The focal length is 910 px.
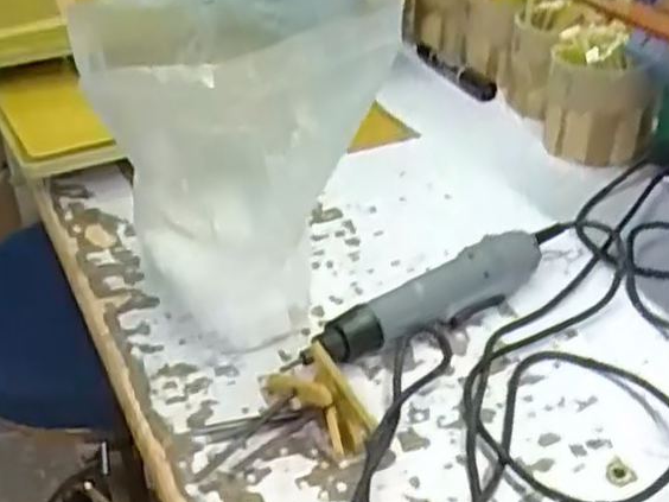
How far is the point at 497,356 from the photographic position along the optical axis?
0.611 m

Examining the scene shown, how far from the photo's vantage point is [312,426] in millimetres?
548

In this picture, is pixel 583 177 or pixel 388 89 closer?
pixel 583 177

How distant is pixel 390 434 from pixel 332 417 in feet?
0.118

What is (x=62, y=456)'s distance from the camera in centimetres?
150.7

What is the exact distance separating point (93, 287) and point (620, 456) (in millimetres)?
397

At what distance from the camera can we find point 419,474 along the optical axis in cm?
52.8

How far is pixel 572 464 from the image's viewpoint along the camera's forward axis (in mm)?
539

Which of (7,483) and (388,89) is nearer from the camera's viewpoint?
(388,89)

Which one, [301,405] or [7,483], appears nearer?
[301,405]

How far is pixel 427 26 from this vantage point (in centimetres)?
105.0

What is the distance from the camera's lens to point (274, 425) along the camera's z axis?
1.801 feet

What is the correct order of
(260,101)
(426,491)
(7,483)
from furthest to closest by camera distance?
(7,483), (260,101), (426,491)

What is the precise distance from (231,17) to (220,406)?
0.815ft

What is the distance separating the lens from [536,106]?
0.901m

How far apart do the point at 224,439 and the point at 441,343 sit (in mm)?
172

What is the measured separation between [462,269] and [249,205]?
0.547 ft

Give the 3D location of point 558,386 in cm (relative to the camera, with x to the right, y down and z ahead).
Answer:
(14.4, 8.7, 59.0)

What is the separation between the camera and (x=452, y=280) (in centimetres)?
64.4

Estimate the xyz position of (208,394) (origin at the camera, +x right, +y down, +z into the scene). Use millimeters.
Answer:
(-82, 93, 588)

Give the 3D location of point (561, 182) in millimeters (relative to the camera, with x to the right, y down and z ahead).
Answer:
(197, -59, 804)

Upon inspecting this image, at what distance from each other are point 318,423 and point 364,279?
0.173 metres

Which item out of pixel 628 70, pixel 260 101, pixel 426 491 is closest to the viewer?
pixel 426 491
